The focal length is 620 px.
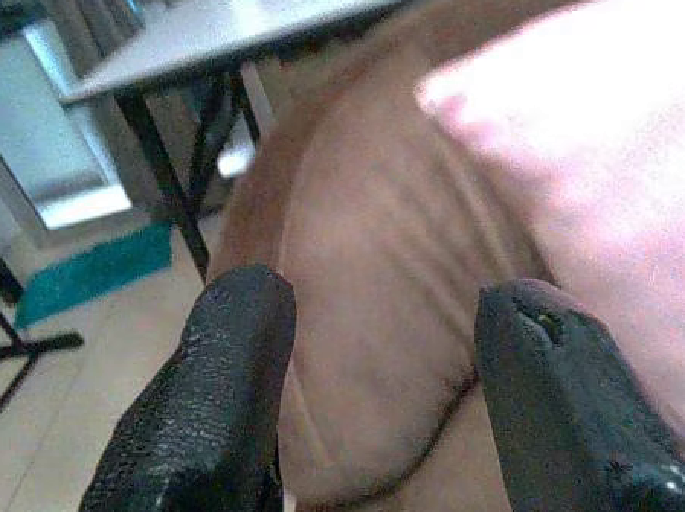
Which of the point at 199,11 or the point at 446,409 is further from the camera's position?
the point at 199,11

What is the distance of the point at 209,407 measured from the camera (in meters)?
0.064

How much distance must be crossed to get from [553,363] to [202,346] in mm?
41

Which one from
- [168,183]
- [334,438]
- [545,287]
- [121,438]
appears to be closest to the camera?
[121,438]

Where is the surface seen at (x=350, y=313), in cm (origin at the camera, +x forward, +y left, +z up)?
(51.3, -0.7, -4.8)

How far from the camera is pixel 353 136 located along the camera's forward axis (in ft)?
1.827

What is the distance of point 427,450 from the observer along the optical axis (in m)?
0.580

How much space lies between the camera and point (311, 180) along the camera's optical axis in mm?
534

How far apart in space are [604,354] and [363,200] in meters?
0.472

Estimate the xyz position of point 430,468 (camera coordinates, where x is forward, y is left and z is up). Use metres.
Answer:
(0.564, -0.081, -0.195)

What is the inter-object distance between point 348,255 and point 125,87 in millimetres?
428

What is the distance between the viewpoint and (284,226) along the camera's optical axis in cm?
51.2

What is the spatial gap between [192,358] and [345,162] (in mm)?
485

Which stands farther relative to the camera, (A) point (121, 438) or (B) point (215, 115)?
(B) point (215, 115)

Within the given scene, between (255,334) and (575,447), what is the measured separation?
3.8cm

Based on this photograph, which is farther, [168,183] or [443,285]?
[168,183]

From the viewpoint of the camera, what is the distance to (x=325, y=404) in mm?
499

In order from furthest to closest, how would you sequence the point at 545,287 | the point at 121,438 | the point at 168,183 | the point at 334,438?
1. the point at 168,183
2. the point at 334,438
3. the point at 545,287
4. the point at 121,438

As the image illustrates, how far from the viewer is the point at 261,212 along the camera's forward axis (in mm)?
527

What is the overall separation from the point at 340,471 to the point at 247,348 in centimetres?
48.1

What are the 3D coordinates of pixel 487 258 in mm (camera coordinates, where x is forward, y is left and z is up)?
(591, -139, -2)

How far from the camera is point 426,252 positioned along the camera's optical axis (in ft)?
1.842

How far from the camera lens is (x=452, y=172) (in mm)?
575
